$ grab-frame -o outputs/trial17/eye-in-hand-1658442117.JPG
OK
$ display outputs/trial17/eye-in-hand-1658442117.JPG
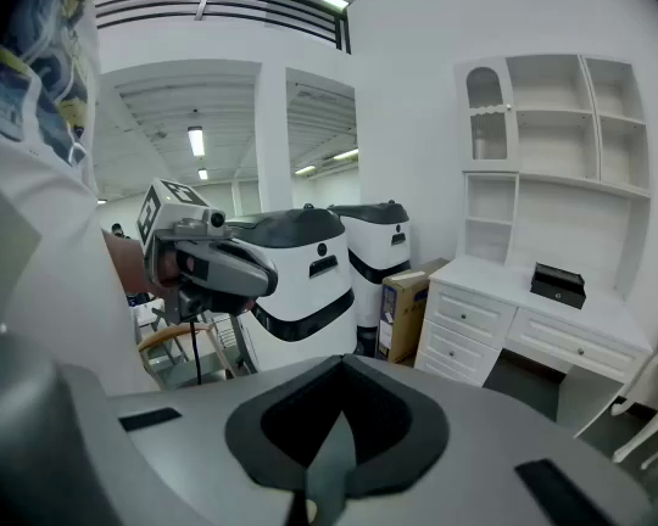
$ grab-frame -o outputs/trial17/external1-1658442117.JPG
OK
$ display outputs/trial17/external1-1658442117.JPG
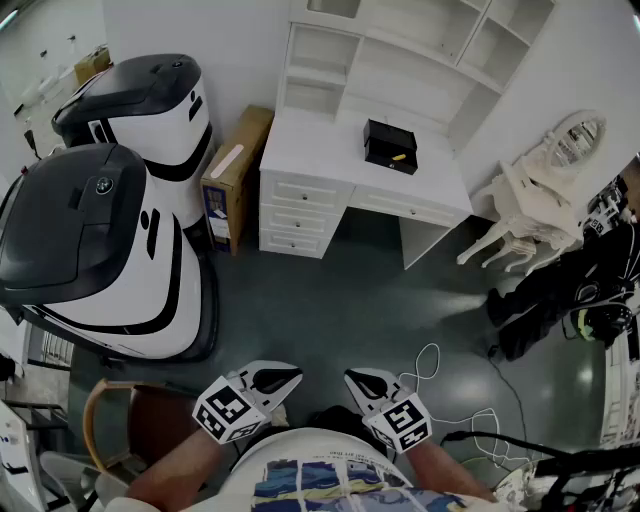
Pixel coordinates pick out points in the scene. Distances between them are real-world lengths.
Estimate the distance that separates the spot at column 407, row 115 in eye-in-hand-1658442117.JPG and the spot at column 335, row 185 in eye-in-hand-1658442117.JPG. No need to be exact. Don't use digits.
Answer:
Three hundred seventy-eight centimetres
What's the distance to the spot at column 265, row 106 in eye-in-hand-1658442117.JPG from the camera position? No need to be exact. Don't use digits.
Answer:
One hundred twenty-two centimetres
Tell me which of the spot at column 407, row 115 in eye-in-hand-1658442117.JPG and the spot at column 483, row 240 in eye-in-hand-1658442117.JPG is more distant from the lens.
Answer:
The spot at column 407, row 115 in eye-in-hand-1658442117.JPG
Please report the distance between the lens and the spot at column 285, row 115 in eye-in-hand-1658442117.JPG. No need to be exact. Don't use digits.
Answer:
One hundred thirty-one centimetres
